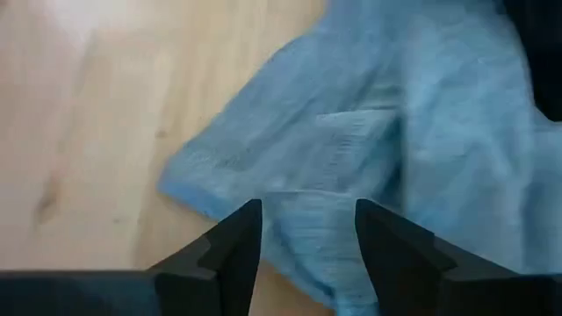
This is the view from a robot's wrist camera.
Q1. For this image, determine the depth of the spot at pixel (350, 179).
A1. ~0.127 meters

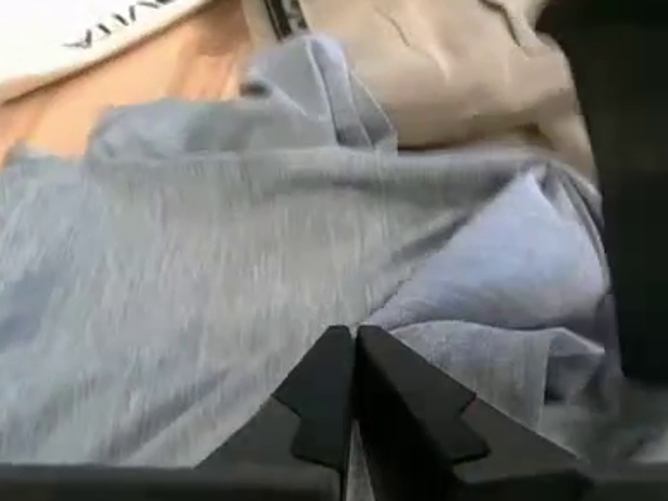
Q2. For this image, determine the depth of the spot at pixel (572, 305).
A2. ~0.187 meters

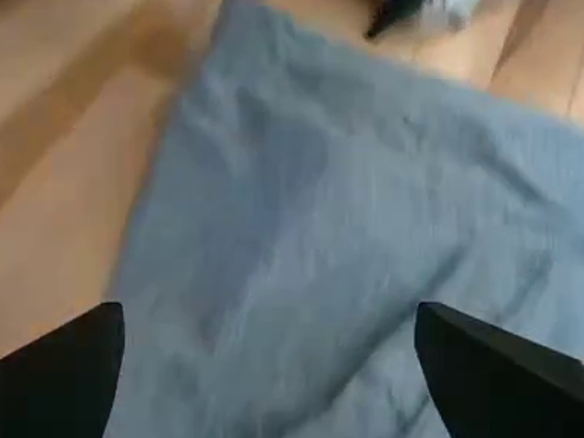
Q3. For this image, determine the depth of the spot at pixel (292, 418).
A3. ~0.171 meters

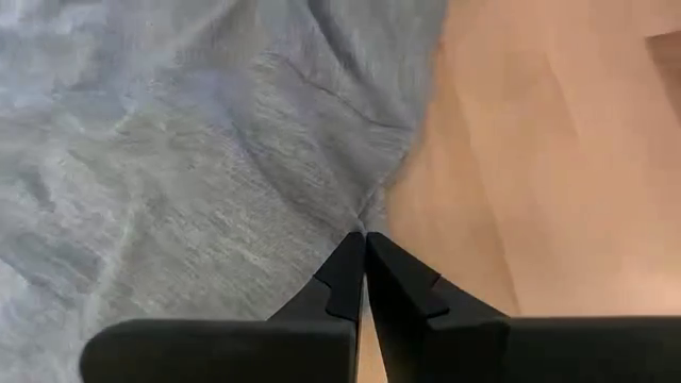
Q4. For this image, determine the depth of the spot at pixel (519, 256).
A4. ~0.138 meters

